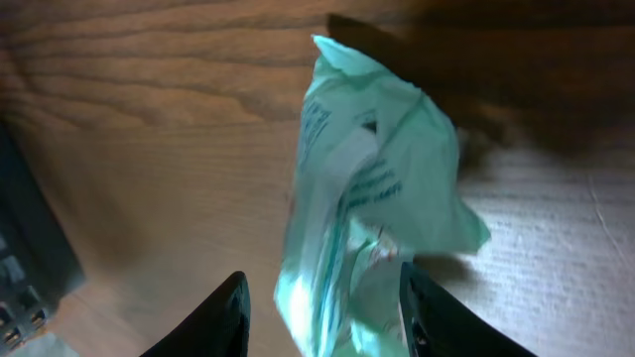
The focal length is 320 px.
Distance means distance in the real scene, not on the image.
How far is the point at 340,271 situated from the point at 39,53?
261 mm

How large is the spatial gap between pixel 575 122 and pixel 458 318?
0.202 ft

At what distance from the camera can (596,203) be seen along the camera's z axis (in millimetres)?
88

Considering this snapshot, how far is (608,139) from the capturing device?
0.082 meters

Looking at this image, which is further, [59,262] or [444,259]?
[59,262]

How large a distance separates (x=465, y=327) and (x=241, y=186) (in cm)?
12.4

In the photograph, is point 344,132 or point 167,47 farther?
point 167,47

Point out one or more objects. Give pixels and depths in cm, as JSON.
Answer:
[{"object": "mint-green packet", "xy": [377, 178], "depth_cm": 8.0}]

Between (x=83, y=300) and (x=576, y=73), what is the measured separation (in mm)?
543

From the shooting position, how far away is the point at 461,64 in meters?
0.092

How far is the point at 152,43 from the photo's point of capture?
155 millimetres

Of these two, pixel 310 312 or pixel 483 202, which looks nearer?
pixel 310 312

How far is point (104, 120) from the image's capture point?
208mm

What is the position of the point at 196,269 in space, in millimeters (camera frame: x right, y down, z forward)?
(-82, 64, 223)

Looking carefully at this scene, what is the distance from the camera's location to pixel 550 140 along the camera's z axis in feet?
0.289

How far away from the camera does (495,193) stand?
0.101m

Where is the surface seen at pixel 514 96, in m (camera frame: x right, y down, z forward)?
(0.055, -0.022, 0.088)

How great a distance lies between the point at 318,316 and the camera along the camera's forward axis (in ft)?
0.276
